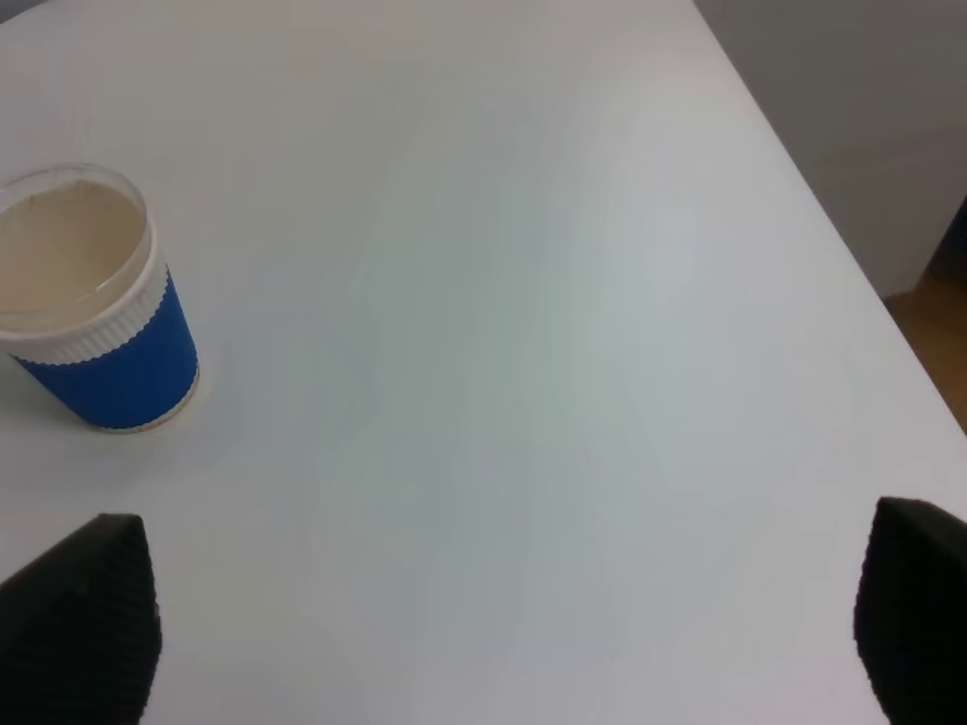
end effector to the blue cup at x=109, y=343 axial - 22.8 centimeters.
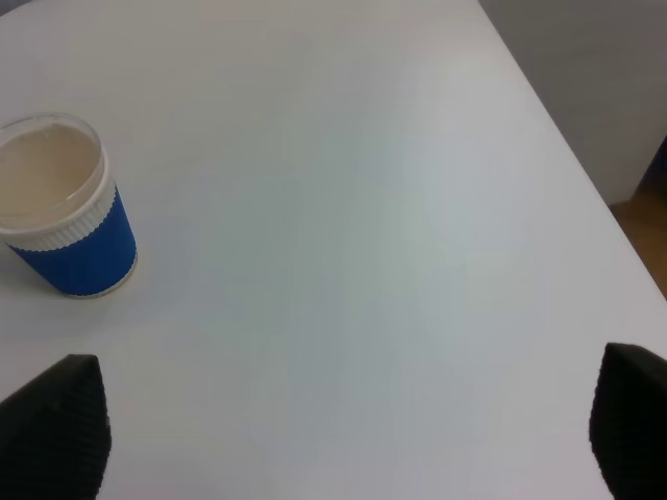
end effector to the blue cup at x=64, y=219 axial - 21.7 centimeters.
